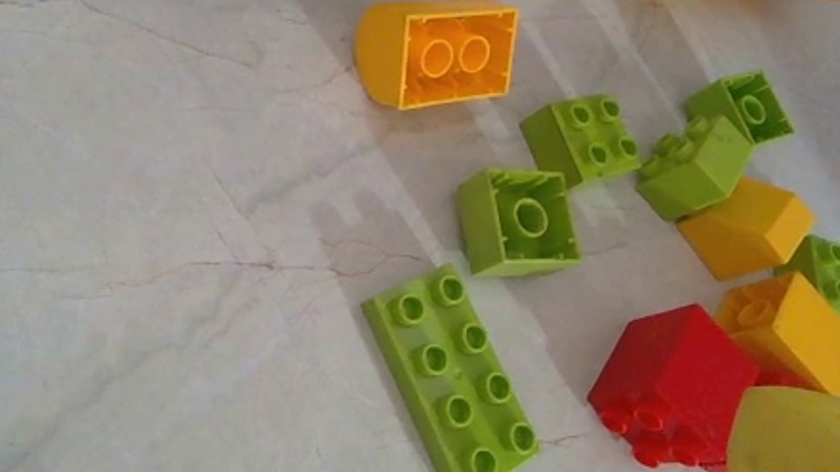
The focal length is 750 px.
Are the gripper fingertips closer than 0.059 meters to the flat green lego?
No

